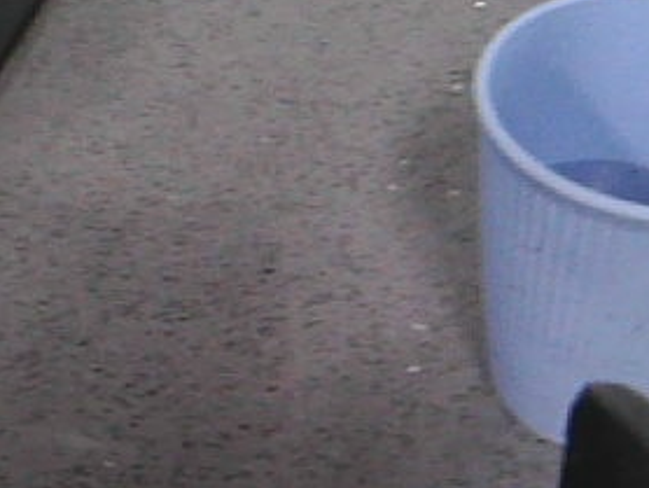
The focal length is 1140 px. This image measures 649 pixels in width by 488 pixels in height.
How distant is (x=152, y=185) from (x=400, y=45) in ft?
0.39

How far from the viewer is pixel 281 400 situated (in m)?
0.34

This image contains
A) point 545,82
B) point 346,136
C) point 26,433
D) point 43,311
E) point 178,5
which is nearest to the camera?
point 545,82

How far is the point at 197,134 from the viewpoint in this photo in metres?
0.42

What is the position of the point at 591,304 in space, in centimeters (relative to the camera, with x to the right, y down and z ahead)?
(6.1, 1.4, 26.9)

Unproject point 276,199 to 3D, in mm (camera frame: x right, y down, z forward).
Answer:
(-16, -15, 393)

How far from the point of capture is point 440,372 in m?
0.34

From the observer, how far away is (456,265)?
1.223ft

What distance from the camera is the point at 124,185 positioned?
1.308 ft

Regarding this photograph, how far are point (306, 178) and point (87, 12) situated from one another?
0.14 meters

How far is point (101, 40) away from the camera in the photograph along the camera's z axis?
454mm

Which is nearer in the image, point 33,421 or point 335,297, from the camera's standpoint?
point 33,421

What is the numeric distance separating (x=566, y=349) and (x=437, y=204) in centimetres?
11.2

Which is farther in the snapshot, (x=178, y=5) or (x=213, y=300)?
(x=178, y=5)

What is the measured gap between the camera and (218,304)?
36.2 centimetres

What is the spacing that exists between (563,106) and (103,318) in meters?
0.16

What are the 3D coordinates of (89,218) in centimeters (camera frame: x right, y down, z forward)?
(-8.1, -0.9, 38.7)

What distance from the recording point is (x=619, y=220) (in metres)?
0.24

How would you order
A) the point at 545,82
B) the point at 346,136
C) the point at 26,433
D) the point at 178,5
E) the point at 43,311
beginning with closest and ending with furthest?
1. the point at 545,82
2. the point at 26,433
3. the point at 43,311
4. the point at 346,136
5. the point at 178,5

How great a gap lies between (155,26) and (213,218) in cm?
11.2

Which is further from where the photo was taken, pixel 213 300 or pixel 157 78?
pixel 157 78

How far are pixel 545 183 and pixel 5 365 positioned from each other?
0.597 feet

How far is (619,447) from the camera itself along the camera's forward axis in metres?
0.10
